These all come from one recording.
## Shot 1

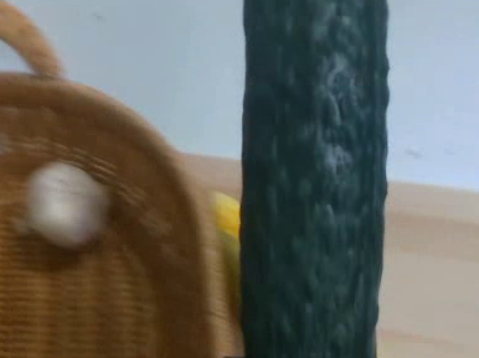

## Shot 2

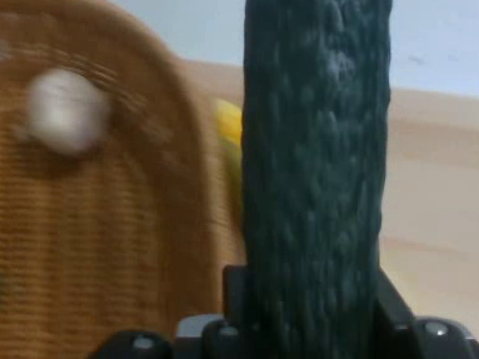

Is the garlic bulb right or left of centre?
Left
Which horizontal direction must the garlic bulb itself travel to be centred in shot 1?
Right
